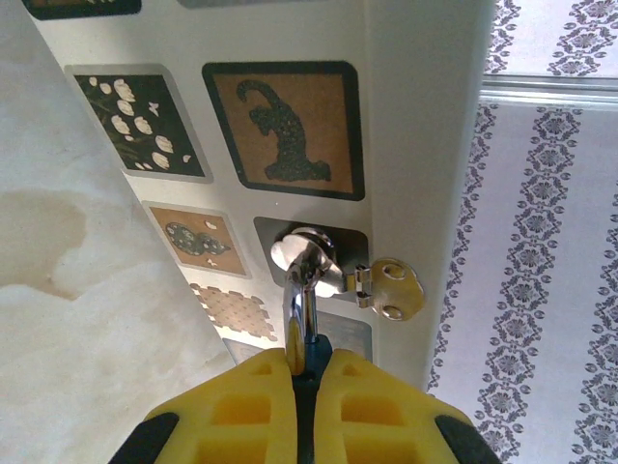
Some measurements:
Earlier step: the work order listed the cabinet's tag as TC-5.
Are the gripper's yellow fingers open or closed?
Closed or nearly closed
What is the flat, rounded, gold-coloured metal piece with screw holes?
A hinged latch plate
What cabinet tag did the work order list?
TC-5
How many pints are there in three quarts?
Six pints
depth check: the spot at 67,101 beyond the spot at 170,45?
yes
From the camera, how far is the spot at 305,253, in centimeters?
9
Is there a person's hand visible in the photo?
No, there is no person's hand in view.
